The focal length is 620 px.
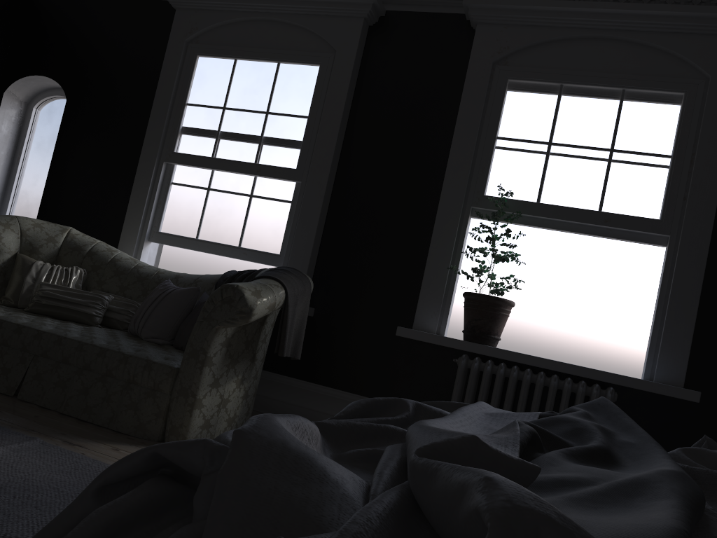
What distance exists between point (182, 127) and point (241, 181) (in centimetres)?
78

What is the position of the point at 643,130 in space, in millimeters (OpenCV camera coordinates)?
(2000, -1059, 4362)

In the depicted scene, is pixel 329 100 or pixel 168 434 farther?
pixel 329 100

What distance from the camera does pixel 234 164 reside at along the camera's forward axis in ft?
17.4

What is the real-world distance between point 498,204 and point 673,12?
1.73 m

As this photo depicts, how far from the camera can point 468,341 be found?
4.37 meters

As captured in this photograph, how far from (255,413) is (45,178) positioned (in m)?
3.62

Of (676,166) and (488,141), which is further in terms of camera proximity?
(488,141)

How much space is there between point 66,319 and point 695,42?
476 cm

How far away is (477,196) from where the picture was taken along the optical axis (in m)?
4.63

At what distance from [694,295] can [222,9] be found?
4.47m

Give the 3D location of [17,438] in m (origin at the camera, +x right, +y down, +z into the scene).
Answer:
(-1.60, 0.74, 2.91)

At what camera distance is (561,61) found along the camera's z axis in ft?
15.1

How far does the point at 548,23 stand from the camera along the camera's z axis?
4575 millimetres

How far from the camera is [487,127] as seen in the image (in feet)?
15.3

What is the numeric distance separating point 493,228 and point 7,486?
3395mm

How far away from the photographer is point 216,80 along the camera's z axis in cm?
550

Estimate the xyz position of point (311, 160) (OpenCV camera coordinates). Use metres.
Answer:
(-0.39, -0.99, 5.11)

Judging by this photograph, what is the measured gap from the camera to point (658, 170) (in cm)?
430

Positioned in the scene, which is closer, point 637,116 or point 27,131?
point 637,116

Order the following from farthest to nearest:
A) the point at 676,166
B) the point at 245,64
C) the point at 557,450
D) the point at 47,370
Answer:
the point at 245,64 → the point at 676,166 → the point at 47,370 → the point at 557,450

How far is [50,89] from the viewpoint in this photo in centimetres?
659

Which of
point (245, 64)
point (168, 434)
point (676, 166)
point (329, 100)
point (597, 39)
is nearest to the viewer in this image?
point (168, 434)
